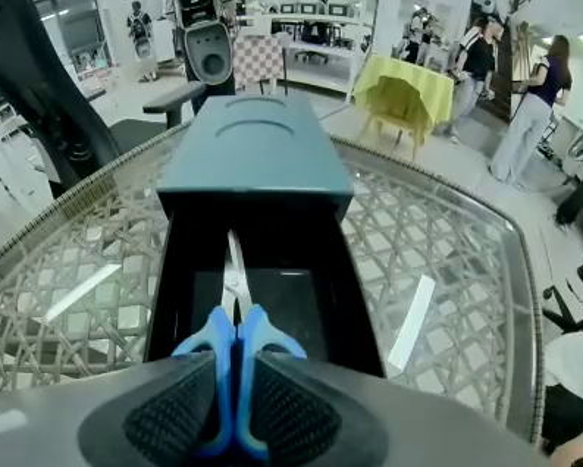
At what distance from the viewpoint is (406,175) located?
0.341m

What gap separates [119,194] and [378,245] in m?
0.353

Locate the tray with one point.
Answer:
(259, 294)

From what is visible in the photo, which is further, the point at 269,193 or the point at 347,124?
the point at 347,124

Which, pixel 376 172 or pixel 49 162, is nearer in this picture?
pixel 376 172

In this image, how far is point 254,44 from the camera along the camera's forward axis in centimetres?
166.7

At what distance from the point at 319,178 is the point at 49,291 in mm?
304

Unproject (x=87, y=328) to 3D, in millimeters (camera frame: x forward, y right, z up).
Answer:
(137, -183, -89)

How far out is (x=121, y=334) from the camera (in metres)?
0.144

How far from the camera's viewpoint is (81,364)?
0.381 feet

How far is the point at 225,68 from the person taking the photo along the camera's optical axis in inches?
54.20

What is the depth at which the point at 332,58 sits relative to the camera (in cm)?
377.1

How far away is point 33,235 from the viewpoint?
0.561 feet

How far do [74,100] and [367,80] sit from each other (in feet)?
5.568

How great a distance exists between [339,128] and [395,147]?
545mm

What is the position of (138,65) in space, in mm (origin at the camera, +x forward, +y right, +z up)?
(3430, -3072, 3810)

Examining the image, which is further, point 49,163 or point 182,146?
point 49,163

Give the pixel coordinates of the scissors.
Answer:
[238,359]

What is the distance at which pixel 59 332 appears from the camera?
125 millimetres
